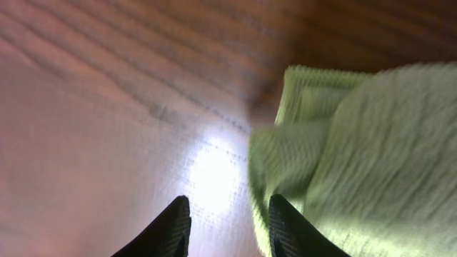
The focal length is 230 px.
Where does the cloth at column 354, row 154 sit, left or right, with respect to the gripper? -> right
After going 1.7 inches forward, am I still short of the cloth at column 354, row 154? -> no
